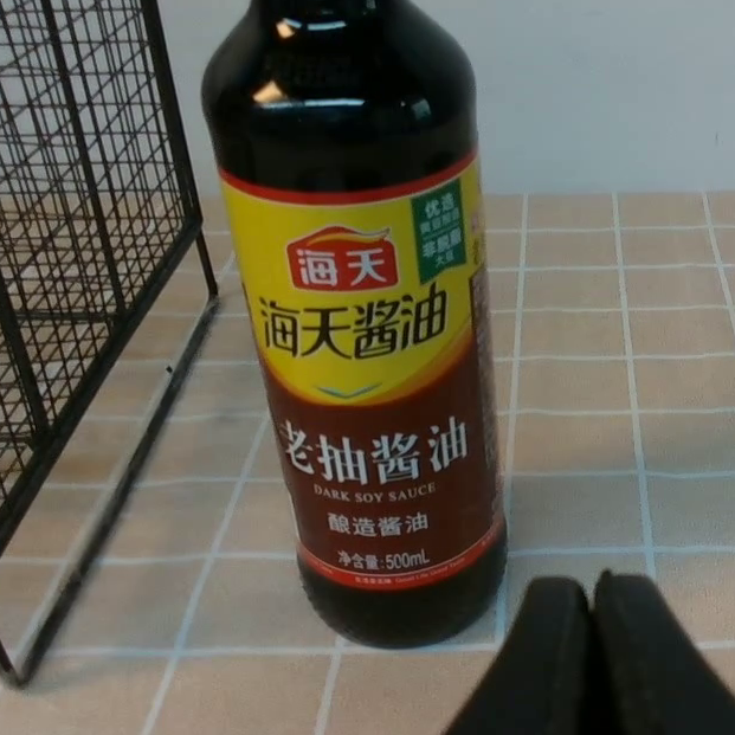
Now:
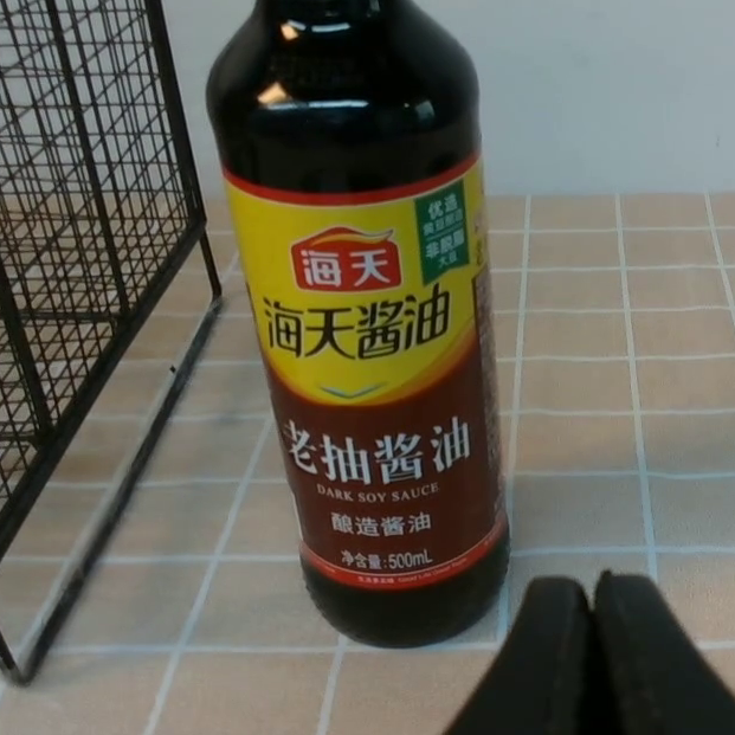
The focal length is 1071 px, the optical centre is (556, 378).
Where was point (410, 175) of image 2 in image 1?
[406, 174]
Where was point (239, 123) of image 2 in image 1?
[235, 122]
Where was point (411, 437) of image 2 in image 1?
[408, 437]
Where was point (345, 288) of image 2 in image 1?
[341, 287]
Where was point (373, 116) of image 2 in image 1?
[369, 115]
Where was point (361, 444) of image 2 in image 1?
[358, 444]
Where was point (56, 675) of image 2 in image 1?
[53, 677]
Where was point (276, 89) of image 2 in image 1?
[271, 87]
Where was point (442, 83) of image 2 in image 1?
[438, 81]
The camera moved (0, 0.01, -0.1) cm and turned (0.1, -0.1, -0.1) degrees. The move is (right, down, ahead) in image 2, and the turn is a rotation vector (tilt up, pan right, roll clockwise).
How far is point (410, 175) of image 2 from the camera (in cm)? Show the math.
Match in image 1: (406, 174)
Lens distortion: small
Corrected for the turn = (406, 174) rotated by (-0.1, 0.1, 0.1) degrees = (408, 176)
Parallax in x = 408 - 410 = -2 px, too small to triangulate
Depth by eye ≈ 24.8 cm
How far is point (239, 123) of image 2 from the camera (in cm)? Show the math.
Match in image 1: (235, 122)
Lens distortion: small
Corrected for the turn = (235, 122) rotated by (-0.1, 0.1, 0.1) degrees = (238, 124)
Parallax in x = 238 - 239 = -1 px, too small to triangulate
Depth by eye ≈ 24.3 cm
